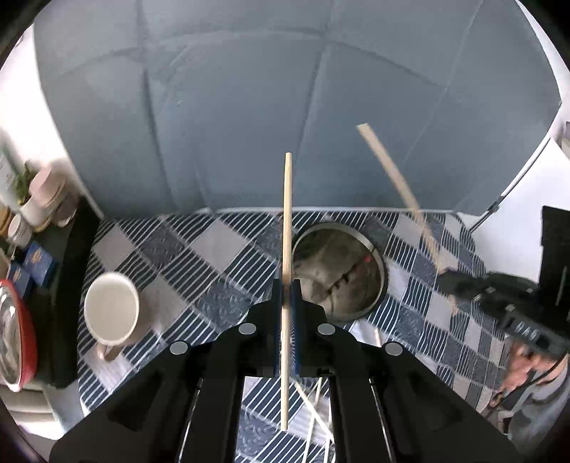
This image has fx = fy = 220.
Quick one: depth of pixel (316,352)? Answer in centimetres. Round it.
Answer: 7 centimetres
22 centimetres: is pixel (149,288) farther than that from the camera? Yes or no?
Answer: yes
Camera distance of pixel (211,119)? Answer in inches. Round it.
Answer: 9 inches
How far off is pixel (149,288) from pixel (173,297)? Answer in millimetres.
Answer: 46 millimetres
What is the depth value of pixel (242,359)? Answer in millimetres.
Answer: 67 millimetres
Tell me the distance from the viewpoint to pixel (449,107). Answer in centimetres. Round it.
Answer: 24 centimetres
